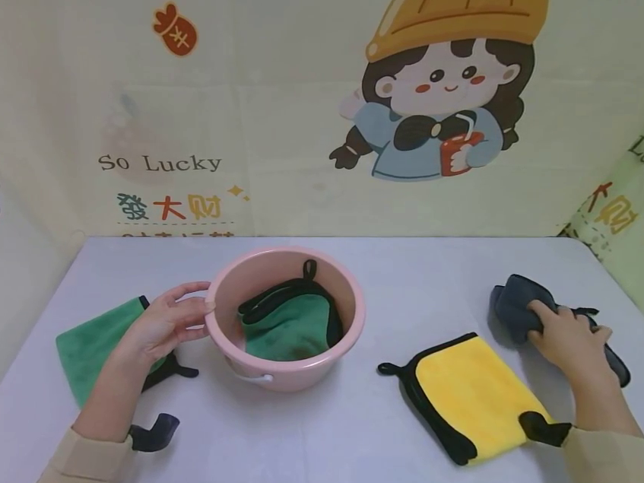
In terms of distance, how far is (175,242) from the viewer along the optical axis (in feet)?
2.289

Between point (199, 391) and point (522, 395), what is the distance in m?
0.436

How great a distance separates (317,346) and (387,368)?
0.134 metres

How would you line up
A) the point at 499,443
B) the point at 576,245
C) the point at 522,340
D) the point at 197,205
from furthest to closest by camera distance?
the point at 576,245 → the point at 197,205 → the point at 522,340 → the point at 499,443

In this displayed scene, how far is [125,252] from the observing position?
0.668 metres

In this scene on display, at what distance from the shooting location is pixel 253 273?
1.574ft

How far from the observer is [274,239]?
71.8cm

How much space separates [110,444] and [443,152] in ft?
2.010

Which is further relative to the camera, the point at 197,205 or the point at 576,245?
the point at 576,245

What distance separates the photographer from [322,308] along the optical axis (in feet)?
1.637

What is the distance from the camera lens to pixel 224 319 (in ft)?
1.577

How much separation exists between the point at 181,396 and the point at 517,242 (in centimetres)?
67.7

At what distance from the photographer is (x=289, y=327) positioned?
50.8 centimetres

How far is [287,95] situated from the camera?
1.653 ft

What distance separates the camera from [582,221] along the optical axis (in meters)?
0.747

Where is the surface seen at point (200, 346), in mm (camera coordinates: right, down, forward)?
(-189, 183, 528)

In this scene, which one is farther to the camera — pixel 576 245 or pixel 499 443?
pixel 576 245

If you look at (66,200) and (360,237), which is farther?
(360,237)

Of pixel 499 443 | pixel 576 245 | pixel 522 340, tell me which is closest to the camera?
pixel 499 443

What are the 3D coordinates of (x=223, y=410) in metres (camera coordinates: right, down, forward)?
(-0.134, 0.258, 0.466)

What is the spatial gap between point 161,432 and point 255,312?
197 millimetres

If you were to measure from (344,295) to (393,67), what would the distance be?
0.346 meters

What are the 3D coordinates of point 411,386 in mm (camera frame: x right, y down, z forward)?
(119, 219, 498)
